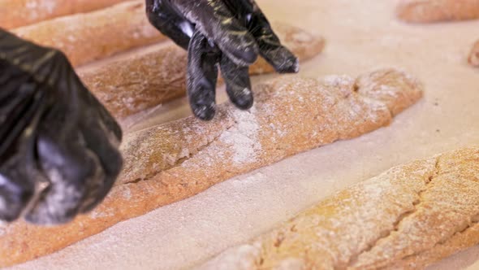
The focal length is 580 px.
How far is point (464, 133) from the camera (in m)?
0.695
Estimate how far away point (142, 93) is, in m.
0.719
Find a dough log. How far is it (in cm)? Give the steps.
Location: (170, 73)
Edge pixels: (92, 90), (323, 39)
Apparent size = sqrt((323 - 92)^2 + (90 - 39)^2) = 237 px
True size ≈ 30.0 cm
Depth = focal length * true size / apparent size = 580 * 30.0 / 237 = 73.4 cm
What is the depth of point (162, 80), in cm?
73.2
